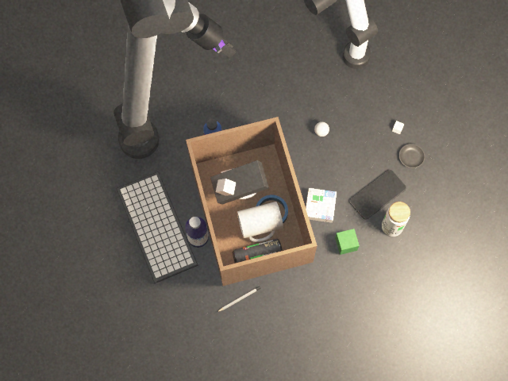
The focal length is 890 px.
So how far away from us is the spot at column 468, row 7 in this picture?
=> 2.75 m.
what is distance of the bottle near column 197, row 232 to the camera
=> 2.39 m.
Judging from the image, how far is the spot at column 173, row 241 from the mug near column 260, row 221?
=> 0.26 m.
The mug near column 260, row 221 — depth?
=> 2.42 m.
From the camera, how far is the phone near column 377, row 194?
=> 2.54 m.
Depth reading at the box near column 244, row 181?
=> 2.42 m.
